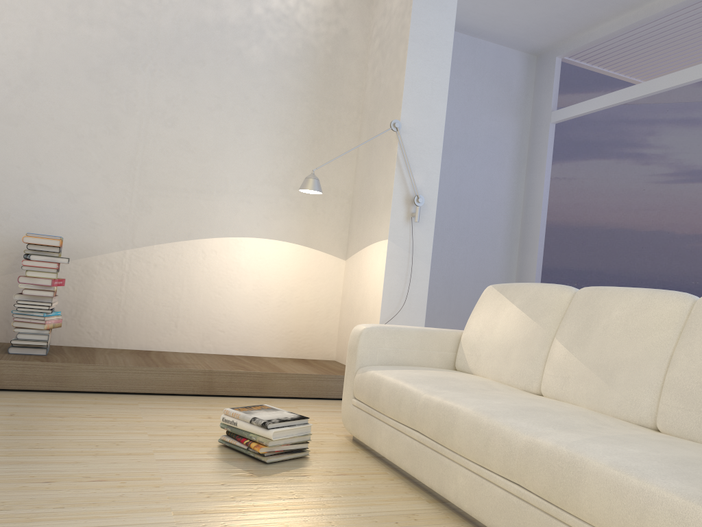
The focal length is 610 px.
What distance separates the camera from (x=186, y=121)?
4.27m

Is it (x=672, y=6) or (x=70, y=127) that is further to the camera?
(x=672, y=6)

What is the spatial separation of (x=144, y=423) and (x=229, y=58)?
8.86ft

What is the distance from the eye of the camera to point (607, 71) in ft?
22.7

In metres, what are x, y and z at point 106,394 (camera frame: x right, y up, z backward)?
(-1.37, -0.73, -3.42)

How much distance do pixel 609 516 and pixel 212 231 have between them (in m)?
3.40

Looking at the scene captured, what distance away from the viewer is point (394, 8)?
4.43m

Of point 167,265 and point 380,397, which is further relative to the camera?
point 167,265

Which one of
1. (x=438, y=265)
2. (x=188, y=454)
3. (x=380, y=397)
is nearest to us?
(x=188, y=454)

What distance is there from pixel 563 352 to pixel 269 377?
1.92 meters

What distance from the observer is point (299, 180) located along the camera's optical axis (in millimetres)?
4601

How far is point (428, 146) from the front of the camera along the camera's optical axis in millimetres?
4218

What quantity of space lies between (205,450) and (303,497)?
62 centimetres

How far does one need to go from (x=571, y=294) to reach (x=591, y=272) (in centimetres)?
733

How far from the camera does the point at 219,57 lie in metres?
4.36

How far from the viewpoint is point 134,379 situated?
348 centimetres

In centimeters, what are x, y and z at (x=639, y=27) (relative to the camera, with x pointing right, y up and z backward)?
(276, 225, -580)

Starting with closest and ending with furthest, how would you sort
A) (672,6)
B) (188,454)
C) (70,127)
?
1. (188,454)
2. (70,127)
3. (672,6)

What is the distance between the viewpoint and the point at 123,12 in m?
4.11

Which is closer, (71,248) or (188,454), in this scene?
(188,454)

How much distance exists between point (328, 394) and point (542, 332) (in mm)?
1700

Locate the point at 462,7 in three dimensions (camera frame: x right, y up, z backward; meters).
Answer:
(1.09, 2.51, -5.97)

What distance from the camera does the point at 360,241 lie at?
453 centimetres
